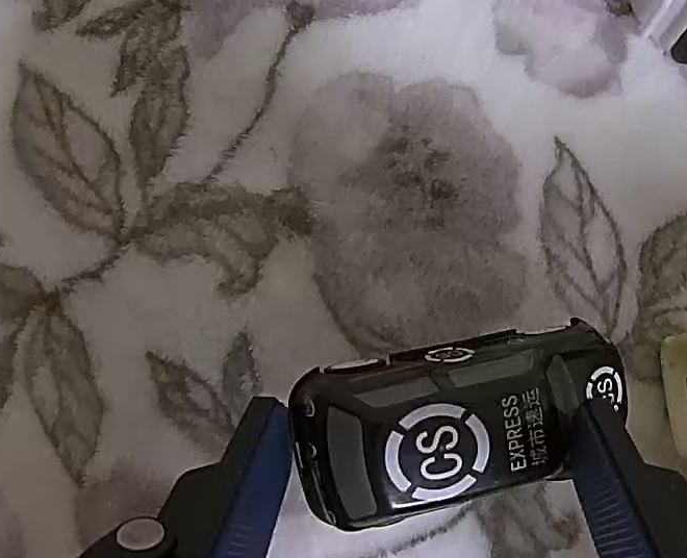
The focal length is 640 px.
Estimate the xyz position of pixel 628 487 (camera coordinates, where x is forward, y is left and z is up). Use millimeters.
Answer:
(82, -40, -31)

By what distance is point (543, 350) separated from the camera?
0.118m

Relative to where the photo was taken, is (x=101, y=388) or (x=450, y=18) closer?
(x=101, y=388)

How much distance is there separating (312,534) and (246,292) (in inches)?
2.39

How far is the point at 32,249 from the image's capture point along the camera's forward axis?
15.2 centimetres

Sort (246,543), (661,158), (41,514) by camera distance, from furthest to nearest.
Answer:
1. (661,158)
2. (41,514)
3. (246,543)

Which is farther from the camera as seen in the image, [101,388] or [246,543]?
[101,388]

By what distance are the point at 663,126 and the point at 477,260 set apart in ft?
0.240

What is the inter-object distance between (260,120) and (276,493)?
0.311 feet

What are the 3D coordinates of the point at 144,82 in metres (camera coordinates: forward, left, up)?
(0.161, 0.055, 0.052)

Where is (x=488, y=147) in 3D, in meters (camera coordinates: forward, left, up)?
(0.164, -0.038, 0.035)

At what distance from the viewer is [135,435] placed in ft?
0.482

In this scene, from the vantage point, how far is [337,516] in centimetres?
11.3

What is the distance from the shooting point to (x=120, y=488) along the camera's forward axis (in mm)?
145

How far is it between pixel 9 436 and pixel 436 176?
0.129 metres

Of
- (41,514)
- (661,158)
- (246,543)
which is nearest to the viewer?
(246,543)

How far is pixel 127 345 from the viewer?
5.91 inches

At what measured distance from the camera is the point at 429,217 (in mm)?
160

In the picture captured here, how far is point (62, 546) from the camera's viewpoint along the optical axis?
0.141 m

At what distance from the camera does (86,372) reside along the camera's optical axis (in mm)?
148

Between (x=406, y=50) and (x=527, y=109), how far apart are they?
0.037m
